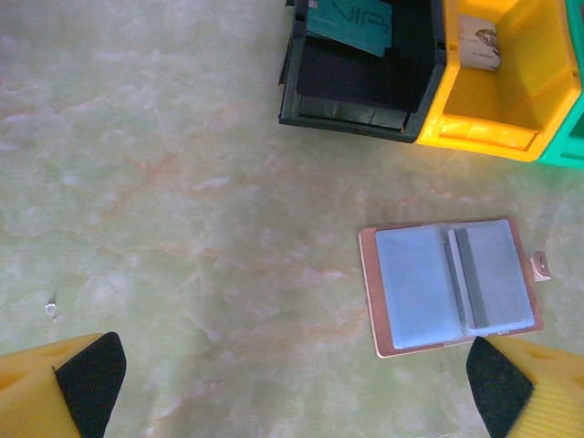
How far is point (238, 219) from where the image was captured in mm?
293

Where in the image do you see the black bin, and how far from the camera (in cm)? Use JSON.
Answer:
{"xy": [356, 82], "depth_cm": 34.2}

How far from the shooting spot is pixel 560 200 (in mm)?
360

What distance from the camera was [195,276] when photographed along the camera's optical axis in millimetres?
275

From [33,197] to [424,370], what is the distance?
33.4 cm

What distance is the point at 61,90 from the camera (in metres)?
0.291

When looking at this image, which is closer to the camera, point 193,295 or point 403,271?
point 193,295

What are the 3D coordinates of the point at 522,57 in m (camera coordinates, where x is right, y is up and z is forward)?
(0.224, 0.157, 0.346)

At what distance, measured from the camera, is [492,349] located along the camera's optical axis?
0.273ft

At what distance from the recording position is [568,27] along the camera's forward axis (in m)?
0.312

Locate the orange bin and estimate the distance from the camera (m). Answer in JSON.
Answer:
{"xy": [493, 101], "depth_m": 0.368}

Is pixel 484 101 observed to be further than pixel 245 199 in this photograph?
Yes

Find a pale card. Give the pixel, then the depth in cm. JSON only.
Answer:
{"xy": [479, 41], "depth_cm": 37.4}

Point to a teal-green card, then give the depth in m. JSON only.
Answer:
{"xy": [351, 22], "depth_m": 0.348}

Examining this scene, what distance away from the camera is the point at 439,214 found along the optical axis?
32.9 centimetres

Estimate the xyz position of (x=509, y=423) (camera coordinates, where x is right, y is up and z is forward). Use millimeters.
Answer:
(48, -45, 78)

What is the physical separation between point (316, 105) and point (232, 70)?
0.095 meters

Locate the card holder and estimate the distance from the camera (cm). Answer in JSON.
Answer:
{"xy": [452, 286], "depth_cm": 30.3}

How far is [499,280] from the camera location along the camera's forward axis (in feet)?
1.027

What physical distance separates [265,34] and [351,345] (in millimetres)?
293

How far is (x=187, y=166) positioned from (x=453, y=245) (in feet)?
0.779

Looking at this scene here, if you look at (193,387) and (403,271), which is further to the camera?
(403,271)
